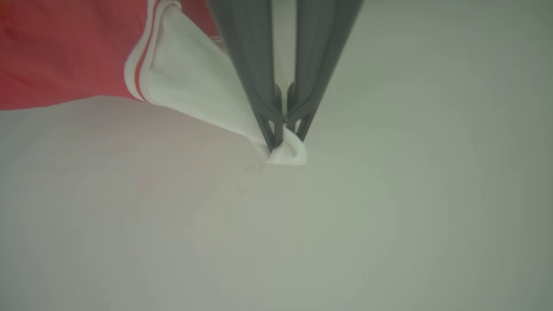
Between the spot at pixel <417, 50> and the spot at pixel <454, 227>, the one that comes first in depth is the spot at pixel <454, 227>.
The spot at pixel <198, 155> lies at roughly 273 mm from the camera.
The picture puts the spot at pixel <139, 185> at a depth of 262 mm.
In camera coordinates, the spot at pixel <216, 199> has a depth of 253 mm.
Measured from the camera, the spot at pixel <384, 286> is 216 mm away.
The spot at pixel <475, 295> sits 209 mm from the camera.
